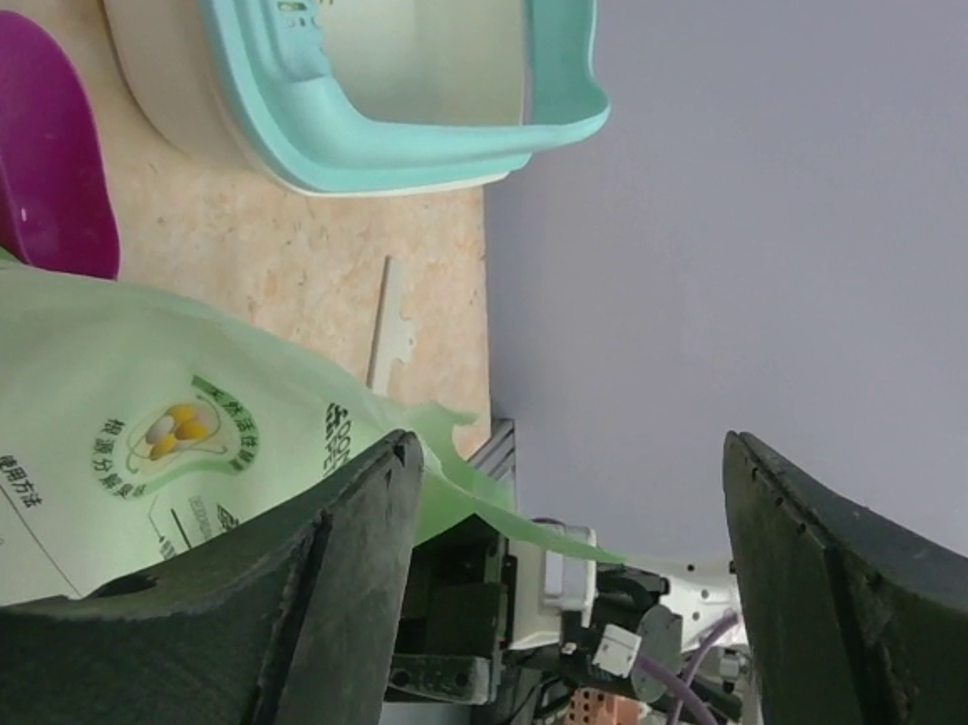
If you stood in front of the camera, facing it, which way, right or left, would you turn your head to look straight at the pale green printed plastic bag at [92, 421]?
right

If air were blown at the pale green printed plastic bag at [92, 421] from the photo's middle outward, which way would the pale green printed plastic bag at [92, 421] be pushed, left or right?
left

